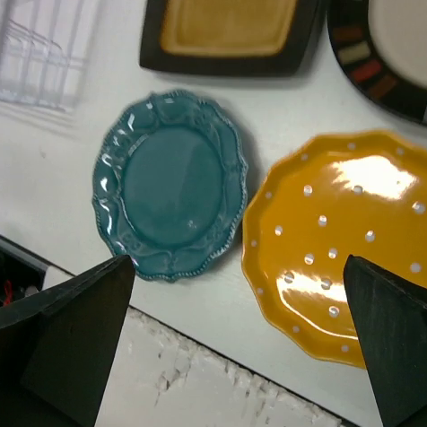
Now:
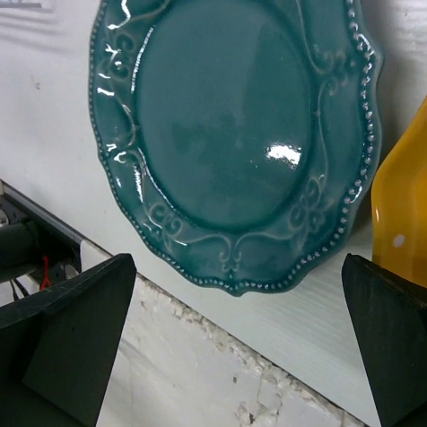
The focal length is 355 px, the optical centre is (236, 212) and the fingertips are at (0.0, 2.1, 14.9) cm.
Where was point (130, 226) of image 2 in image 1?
[104, 248]
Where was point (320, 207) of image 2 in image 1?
[221, 229]
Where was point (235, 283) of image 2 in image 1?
[172, 275]
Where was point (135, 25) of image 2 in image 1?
[135, 134]
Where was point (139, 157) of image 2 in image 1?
[120, 204]
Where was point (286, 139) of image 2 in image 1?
[207, 198]
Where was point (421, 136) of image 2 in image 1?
[261, 197]
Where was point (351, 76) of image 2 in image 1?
[237, 172]
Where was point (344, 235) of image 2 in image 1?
[231, 240]
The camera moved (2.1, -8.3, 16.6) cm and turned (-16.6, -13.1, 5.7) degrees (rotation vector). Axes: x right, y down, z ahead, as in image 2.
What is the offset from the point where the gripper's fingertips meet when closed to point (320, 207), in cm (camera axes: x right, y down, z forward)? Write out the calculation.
Same point in image 1: (221, 229)
Lens distortion: small
With the camera's turn undone = (221, 229) rotated by (16.6, 13.1, -5.7) degrees = (301, 121)
Parallax in y = 121 − 207 = -86 px
Pixels from centre = 121 − 212 = -91 px
Depth = (focal length × move down − pixels from centre × move ahead) / parallax = (355 × (-8.3) − (-91) × 16.6) / (-86) = (-2946.5 − (-1510.6)) / (-86) = -1435.9 / (-86) = 16.7 cm
Right of the camera = (x − centre x) × depth / focal length = (320 − 236) × 16.7 / 355 = 4.0 cm
Down from the camera = (y − centre y) × depth / focal length = (207 − 212) × 16.7 / 355 = -0.2 cm
Offset = (right, down, depth) − fingertips = (4.0, -0.2, 16.7) − (0.0, 2.1, 14.9) = (4.0, -2.3, 1.8) cm
If I closed now, would that point be between the fingertips? no
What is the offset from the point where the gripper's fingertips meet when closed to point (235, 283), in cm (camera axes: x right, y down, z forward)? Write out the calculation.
Same point in image 1: (172, 275)
Lens distortion: small
With the camera's turn undone = (172, 275) rotated by (16.6, 13.1, -5.7) degrees = (256, 173)
Parallax in y = 173 − 283 = -110 px
Pixels from centre = 173 − 212 = -39 px
Depth = (focal length × move down − pixels from centre × move ahead) / parallax = (355 × (-8.3) − (-39) × 16.6) / (-110) = (-2946.5 − (-647.4)) / (-110) = -2299.1 / (-110) = 20.9 cm
Right of the camera = (x − centre x) × depth / focal length = (235 − 236) × 20.9 / 355 = -0.1 cm
Down from the camera = (y − centre y) × depth / focal length = (283 − 212) × 20.9 / 355 = 4.2 cm
Offset = (right, down, depth) − fingertips = (-0.1, 4.2, 20.9) − (0.0, 2.1, 14.9) = (-0.1, 2.1, 6.0) cm
If I closed now, would that point be between the fingertips? no
